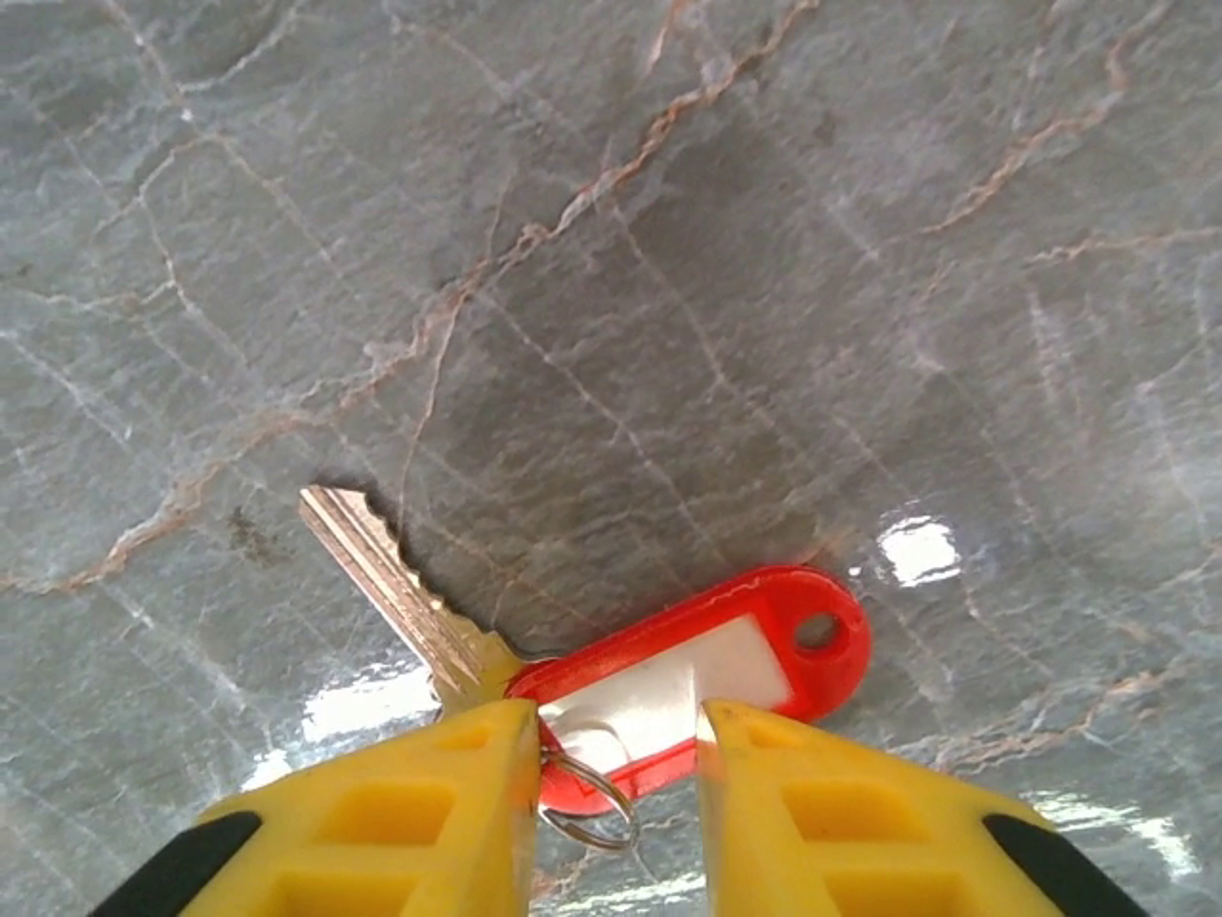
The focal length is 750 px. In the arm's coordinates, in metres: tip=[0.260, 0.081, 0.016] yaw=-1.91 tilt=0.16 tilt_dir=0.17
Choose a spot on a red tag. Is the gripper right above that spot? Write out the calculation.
Red tag: pixel (617, 702)
Spot straight below the gripper: (622, 725)
Offset right in the picture ≈ -0.001 m
Offset up in the picture ≈ 0.004 m
Picture right, in the arm's axes = (cos(yaw), sin(yaw)) = (cos(-1.91), sin(-1.91)) = (-0.333, -0.943)
Picture up, in the arm's axes = (-sin(yaw), cos(yaw)) = (0.943, -0.333)
Move = offset right × picture right + offset up × picture up = -0.001 × (-0.333, -0.943) + 0.004 × (0.943, -0.333) = (0.004, 0.000) m
New position = tip + move = (0.260, 0.081) + (0.004, 0.000) = (0.264, 0.081) m
Length of the move = √(0.004² + 0.000²) = 0.004 m
Lined up (within 0.02 m)? 0.004 < 0.02, so yes
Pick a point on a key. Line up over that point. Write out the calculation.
Key: pixel (472, 663)
Spot straight below the gripper: (622, 725)
Offset right in the picture ≈ -0.019 m
Offset up in the picture ≈ 0.007 m
Picture right, in the arm's axes = (cos(yaw), sin(yaw)) = (cos(-1.91), sin(-1.91)) = (-0.333, -0.943)
Picture up, in the arm's axes = (-sin(yaw), cos(yaw)) = (0.943, -0.333)
Move = offset right × picture right + offset up × picture up = -0.019 × (-0.333, -0.943) + 0.007 × (0.943, -0.333) = (0.013, 0.016) m
New position = tip + move = (0.260, 0.081) + (0.013, 0.016) = (0.273, 0.097) m
Length of the move = √(0.013² + 0.016²) = 0.021 m
Lined up before moving (within 0.02 m)? 0.021 ≥ 0.02, so no
